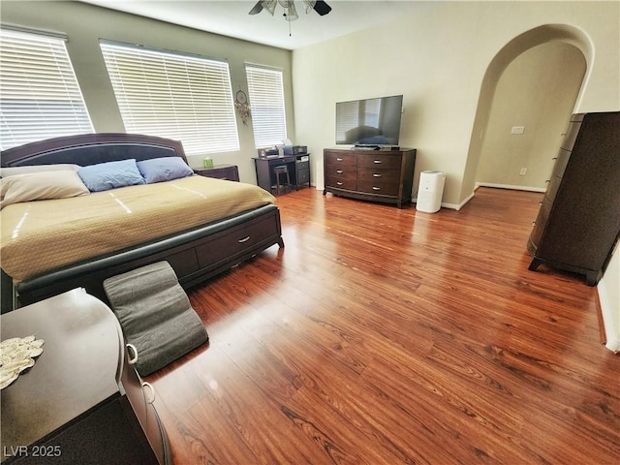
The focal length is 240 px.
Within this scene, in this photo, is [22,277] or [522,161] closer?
[22,277]

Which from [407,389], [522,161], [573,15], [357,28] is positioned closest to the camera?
[407,389]

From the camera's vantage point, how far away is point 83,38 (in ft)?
9.00

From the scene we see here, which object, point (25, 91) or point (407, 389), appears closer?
point (407, 389)

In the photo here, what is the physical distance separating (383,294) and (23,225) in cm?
242

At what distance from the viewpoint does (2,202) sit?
6.68 feet

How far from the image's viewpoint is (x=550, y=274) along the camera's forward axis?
203cm

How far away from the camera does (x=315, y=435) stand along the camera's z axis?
1.03 metres

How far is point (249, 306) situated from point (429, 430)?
127 centimetres

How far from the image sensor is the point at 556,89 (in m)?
3.84

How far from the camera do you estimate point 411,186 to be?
3887mm

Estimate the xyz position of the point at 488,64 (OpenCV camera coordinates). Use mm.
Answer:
(2113, -1987, 2863)

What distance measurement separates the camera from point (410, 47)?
11.0 feet

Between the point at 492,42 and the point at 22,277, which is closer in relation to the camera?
the point at 22,277

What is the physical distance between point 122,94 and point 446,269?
14.1ft

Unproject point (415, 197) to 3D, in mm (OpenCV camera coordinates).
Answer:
(1713, -576, 3947)

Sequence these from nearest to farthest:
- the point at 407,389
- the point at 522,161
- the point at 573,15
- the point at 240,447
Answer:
the point at 240,447, the point at 407,389, the point at 573,15, the point at 522,161

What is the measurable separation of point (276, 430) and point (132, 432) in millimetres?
575

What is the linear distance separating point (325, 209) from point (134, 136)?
9.15ft

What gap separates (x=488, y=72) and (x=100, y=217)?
426 cm

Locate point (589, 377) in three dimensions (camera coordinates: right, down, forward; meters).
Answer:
(1.41, 0.73, 1.22)

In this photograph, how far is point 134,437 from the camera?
0.72 meters

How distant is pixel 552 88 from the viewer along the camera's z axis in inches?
152
